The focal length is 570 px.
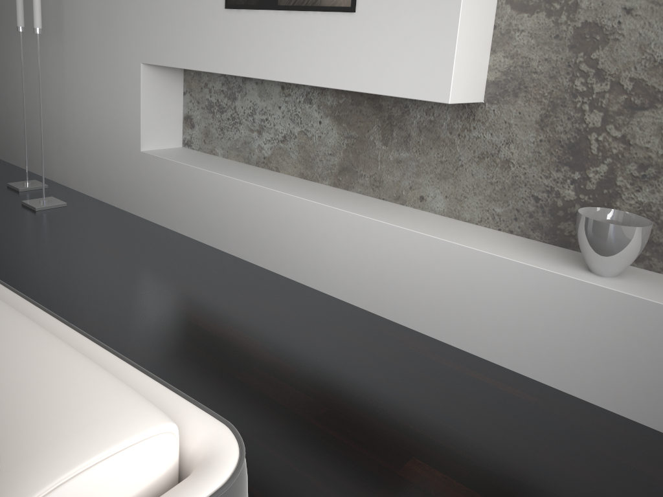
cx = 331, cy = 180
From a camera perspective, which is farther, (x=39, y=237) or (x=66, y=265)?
(x=39, y=237)

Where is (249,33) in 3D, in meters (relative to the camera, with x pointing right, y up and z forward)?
(-0.37, 0.65, 2.54)

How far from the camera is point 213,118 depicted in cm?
320

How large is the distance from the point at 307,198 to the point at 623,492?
1.50 m

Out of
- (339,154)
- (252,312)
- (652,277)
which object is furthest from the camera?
(339,154)

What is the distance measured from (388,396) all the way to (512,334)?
50 cm

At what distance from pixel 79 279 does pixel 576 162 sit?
2.02m

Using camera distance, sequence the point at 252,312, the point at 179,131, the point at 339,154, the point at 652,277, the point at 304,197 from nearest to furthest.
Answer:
the point at 652,277
the point at 252,312
the point at 304,197
the point at 339,154
the point at 179,131

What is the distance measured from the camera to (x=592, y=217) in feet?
6.29

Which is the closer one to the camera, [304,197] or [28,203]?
[304,197]

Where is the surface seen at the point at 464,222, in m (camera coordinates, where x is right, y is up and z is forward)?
(0.53, -0.17, 2.29)

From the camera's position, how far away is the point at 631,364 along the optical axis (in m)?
1.71

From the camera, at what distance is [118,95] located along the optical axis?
3263 millimetres

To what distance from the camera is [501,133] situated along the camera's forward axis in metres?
2.16

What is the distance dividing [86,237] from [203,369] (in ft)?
4.60

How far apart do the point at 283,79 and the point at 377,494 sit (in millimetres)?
1637

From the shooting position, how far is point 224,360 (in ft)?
6.15

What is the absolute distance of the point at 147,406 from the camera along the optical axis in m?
0.52

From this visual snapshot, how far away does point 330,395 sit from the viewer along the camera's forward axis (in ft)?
5.68

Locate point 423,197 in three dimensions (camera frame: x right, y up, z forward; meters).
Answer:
(0.39, -0.07, 2.41)

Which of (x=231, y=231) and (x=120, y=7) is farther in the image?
(x=120, y=7)

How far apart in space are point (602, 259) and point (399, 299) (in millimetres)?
761

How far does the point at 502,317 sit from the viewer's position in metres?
1.95
